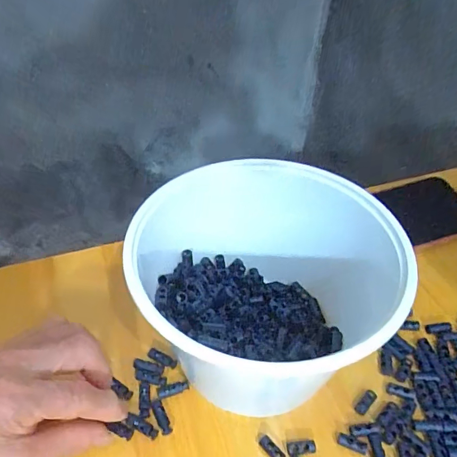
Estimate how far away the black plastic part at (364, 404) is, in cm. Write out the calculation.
Opposite edges: (372, 390), (356, 413)
Physical span ≈ 1.9 cm
Span in pixels = √((372 − 356)² + (413 − 390)²) = 28 px
Focal length ≈ 420 px
Distance from the camera = focal length × physical span ÷ span in pixels = 420 × 1.9 ÷ 28 = 28.5 cm
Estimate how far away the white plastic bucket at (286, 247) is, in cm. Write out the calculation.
Opposite edges: (183, 373), (398, 221)
Physical span ≈ 17.9 cm
Span in pixels = √((398 − 183)² + (373 − 221)²) = 263 px
Distance from the camera = focal length × physical span ÷ span in pixels = 420 × 17.9 ÷ 263 = 28.6 cm
